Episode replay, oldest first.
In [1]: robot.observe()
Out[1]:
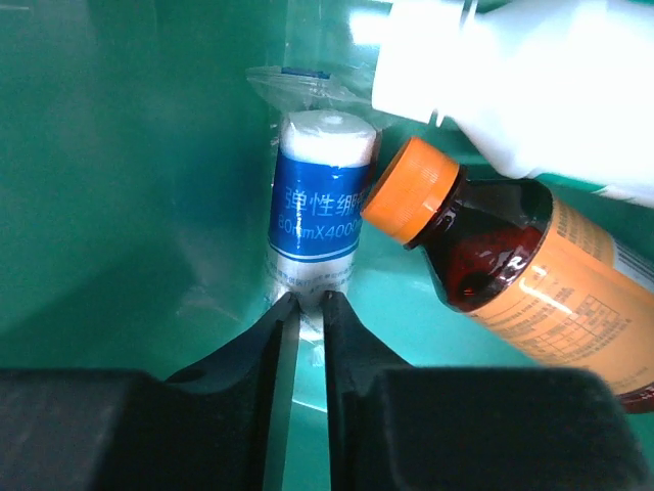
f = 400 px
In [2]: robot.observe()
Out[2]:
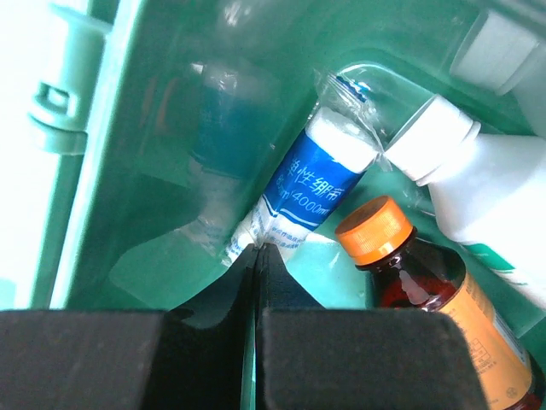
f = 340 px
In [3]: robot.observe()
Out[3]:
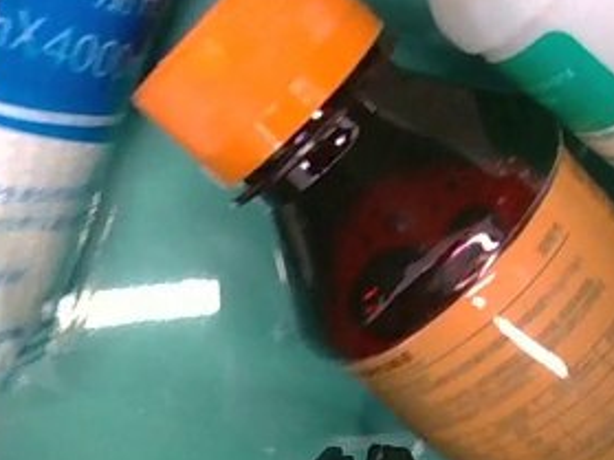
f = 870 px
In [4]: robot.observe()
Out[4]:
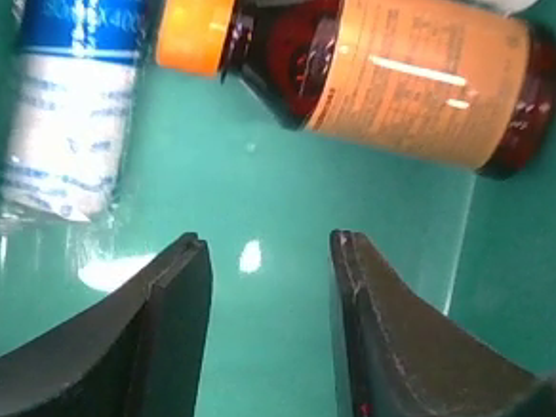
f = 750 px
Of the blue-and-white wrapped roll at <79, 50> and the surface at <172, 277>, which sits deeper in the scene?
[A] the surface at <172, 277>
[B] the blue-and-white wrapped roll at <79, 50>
B
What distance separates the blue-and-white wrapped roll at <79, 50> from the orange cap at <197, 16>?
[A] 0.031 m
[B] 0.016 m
A
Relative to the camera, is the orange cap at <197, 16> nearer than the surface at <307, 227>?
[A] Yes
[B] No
A
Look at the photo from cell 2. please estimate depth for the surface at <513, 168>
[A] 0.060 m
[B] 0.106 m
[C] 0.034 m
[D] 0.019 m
B
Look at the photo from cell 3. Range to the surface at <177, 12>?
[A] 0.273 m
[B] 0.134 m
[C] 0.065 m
B
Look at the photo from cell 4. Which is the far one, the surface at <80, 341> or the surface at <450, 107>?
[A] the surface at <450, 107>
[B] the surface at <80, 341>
A
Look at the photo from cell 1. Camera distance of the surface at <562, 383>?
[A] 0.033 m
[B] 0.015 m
A
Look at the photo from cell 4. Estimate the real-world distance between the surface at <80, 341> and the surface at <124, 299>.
0.016 m
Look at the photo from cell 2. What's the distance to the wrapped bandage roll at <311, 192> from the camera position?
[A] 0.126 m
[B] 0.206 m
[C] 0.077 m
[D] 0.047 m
A
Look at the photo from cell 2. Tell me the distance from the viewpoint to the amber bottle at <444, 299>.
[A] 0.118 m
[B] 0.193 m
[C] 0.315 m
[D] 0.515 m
A
